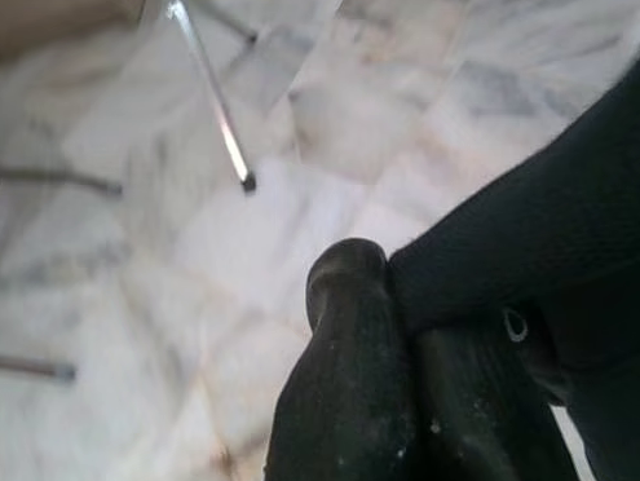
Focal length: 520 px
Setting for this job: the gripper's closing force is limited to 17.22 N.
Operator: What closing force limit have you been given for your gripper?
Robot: The gripper's closing force is limited to 17.22 N.
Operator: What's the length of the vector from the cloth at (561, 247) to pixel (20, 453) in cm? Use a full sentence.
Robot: A straight line from the cloth at (561, 247) to pixel (20, 453) would be 101.1 centimeters long.
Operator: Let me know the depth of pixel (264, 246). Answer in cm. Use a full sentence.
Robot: Relative to the camera, pixel (264, 246) sits at a depth of 90.0 centimeters.
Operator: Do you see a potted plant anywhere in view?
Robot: No, there is no potted plant.
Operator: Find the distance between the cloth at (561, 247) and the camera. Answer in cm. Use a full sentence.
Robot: The range from the camera to the cloth at (561, 247) is 6.1 centimeters.
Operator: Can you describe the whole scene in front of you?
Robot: The view looks down at a pale, marble-patterned floor with grey and tan veining. Several thin metal legs with dark tips come in from the left and top left, and part of a brown object shows in the top left corner. Dark, rounded finger-like shapes rise from the bottom, with dark fabric beside them on the right.
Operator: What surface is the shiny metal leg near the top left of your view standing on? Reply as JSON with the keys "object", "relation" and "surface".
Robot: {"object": "metal leg", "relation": "on", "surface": "floor"}
